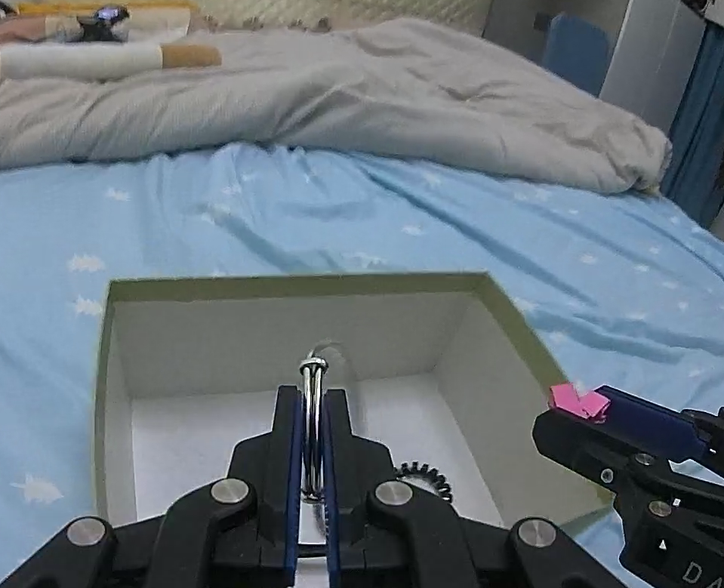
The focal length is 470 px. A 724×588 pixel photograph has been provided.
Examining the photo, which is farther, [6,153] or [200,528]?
[6,153]

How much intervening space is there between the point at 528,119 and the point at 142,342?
93.3 cm

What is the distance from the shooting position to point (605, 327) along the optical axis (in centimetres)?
48.1

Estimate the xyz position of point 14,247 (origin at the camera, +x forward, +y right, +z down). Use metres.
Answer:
(0.366, -0.341, -0.045)

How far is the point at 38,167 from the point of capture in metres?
0.481

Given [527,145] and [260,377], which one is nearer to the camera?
[260,377]

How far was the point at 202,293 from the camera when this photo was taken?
24.7 centimetres

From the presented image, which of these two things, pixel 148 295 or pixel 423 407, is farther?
pixel 423 407

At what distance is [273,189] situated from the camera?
1.802ft

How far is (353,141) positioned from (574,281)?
14.63 inches

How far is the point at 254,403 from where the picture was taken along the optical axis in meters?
0.317

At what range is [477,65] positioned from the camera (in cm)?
106.7

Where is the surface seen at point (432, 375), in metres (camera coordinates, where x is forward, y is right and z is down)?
(0.379, 0.059, 0.067)

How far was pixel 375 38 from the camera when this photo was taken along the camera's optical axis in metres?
1.170

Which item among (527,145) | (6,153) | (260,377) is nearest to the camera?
(260,377)

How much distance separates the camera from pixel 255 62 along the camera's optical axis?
2.785 ft

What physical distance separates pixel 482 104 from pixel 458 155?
35.5cm

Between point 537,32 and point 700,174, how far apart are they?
1.141m

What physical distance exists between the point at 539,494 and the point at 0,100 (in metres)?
0.759

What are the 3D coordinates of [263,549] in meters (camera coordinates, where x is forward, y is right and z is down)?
(0.067, -0.015, 0.042)

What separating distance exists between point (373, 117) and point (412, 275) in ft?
1.436

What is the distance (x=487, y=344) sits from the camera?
1.047 feet

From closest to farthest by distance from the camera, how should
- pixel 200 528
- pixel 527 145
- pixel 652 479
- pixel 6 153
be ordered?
pixel 200 528, pixel 652 479, pixel 6 153, pixel 527 145
